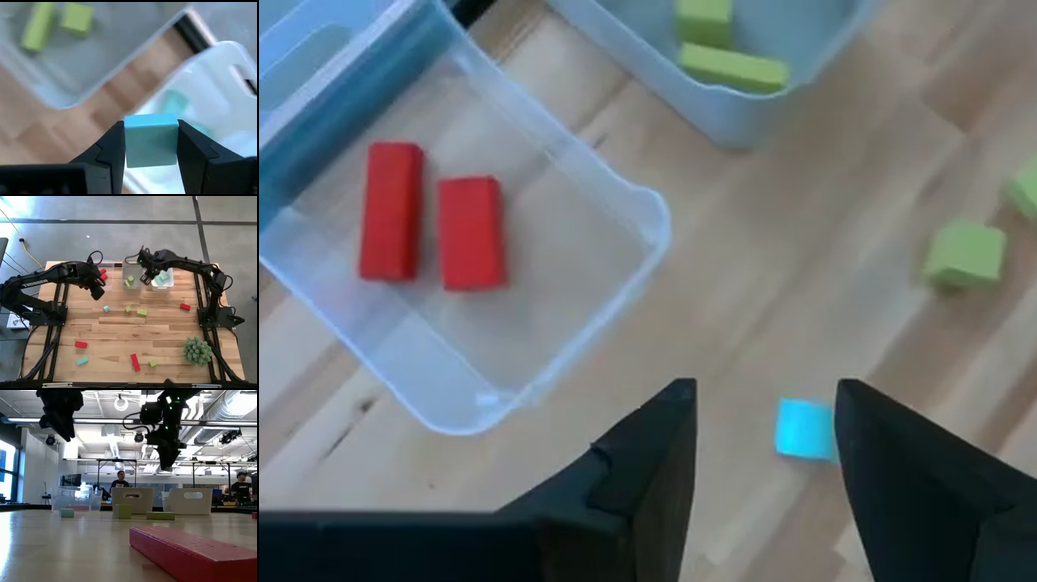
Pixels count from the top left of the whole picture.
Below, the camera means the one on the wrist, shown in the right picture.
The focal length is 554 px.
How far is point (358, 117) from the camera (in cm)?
31.3
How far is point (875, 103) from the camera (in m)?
0.35
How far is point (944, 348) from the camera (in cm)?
32.9
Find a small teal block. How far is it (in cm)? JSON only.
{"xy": [806, 431], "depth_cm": 30.2}
